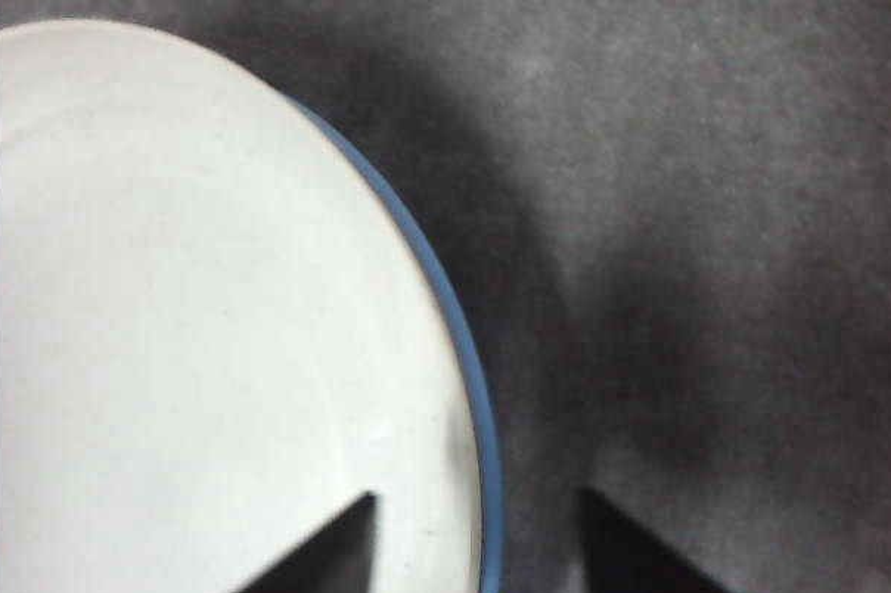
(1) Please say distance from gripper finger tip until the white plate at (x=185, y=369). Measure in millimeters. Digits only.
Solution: 90
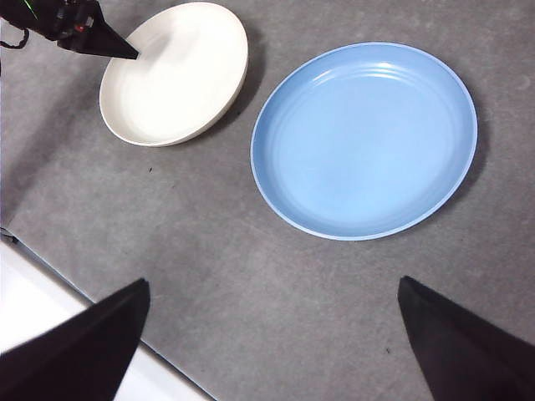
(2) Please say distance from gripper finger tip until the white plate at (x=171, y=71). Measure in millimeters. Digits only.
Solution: 418
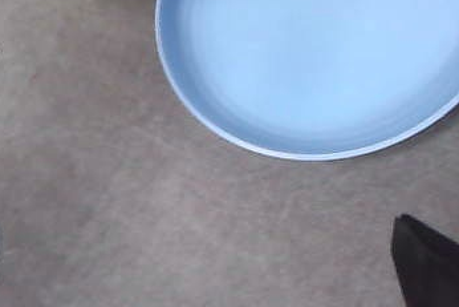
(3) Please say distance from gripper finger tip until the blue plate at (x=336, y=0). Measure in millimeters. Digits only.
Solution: 263
